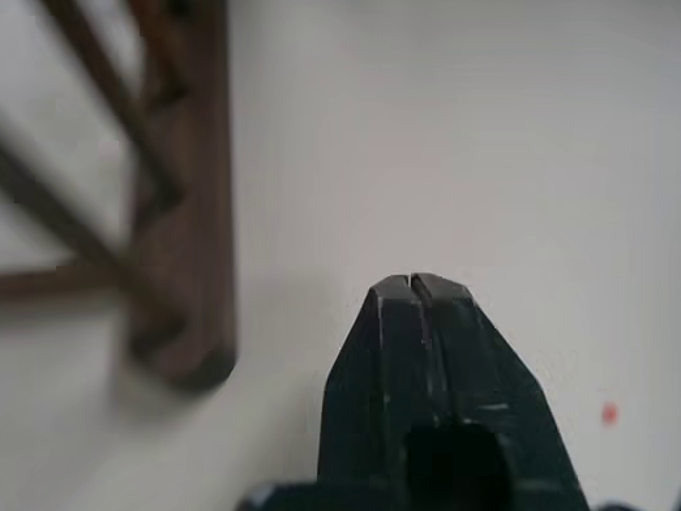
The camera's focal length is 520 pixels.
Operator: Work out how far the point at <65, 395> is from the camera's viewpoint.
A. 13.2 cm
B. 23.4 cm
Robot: A
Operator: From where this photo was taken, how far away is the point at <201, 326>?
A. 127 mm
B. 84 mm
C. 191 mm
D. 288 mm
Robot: A
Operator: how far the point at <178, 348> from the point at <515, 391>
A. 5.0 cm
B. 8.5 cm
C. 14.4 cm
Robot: B
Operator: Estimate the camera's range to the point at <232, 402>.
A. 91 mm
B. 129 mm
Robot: B
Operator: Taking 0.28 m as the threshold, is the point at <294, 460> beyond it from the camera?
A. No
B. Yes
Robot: A
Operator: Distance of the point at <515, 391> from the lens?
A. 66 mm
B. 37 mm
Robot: A
